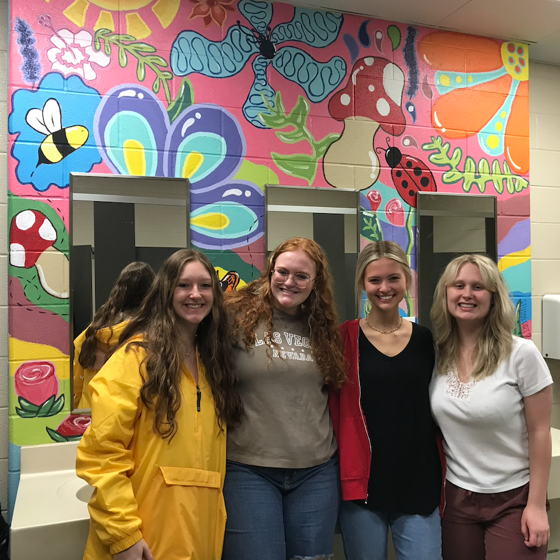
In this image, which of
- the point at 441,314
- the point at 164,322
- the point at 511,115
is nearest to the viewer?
the point at 164,322

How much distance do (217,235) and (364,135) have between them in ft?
2.84

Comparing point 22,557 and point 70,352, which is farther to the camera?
point 70,352

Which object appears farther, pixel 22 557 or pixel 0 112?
pixel 0 112

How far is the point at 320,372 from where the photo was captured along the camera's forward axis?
1573 mm

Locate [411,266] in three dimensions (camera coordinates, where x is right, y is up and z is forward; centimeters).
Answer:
(65, 7, 241)

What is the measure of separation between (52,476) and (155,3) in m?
1.93

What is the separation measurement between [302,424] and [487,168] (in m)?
1.76

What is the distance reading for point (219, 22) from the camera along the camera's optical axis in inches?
83.2

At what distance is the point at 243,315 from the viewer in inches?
63.7

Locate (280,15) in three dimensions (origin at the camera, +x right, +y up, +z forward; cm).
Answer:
(0, 118, 219)

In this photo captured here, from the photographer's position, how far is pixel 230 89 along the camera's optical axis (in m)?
2.13

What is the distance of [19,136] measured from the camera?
6.12ft

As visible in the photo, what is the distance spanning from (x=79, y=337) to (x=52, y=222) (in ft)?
1.51

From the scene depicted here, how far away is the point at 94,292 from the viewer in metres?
1.94

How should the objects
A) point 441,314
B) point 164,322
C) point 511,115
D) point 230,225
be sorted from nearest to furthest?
1. point 164,322
2. point 441,314
3. point 230,225
4. point 511,115

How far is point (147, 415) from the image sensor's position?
134cm

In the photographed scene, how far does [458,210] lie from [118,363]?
1.85 meters

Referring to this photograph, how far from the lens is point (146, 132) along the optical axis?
2.02 meters

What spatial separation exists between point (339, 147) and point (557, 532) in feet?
6.79

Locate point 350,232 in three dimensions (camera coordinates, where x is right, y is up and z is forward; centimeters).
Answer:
(33, 22, 230)

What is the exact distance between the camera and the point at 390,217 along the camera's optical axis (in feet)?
7.79

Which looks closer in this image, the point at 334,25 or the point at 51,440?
the point at 51,440
